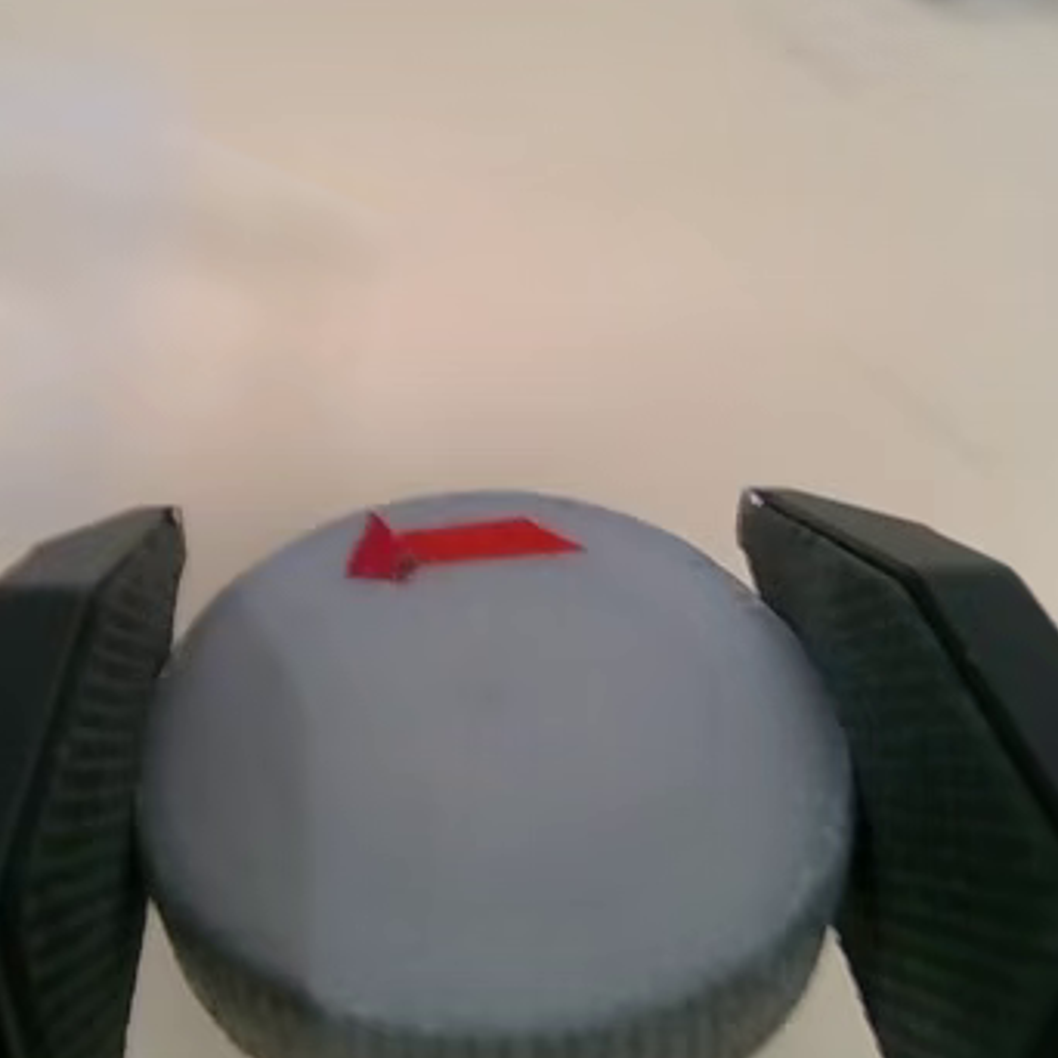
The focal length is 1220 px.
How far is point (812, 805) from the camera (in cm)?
7.4
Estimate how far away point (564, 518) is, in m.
0.095
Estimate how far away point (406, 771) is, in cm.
7.7
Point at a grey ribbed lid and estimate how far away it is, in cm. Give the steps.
Position in the image: (496, 827)
Endpoints: (143, 815), (849, 815)
Span in the image = 849 - 143 = 706 px
Actual span: about 4.4 cm
Depth = focal length * actual span / span in the image = 1220 * 4.4 / 706 = 7.6 cm
